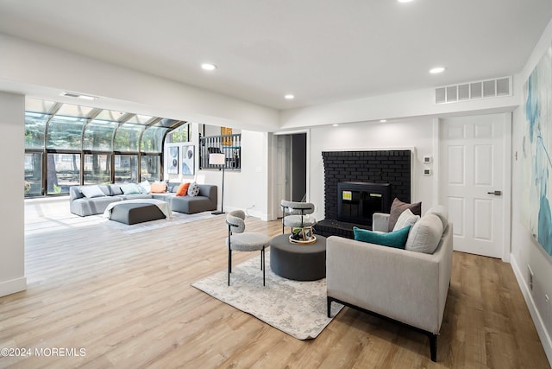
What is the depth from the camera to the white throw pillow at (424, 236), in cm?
207.4
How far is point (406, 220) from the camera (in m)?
2.72
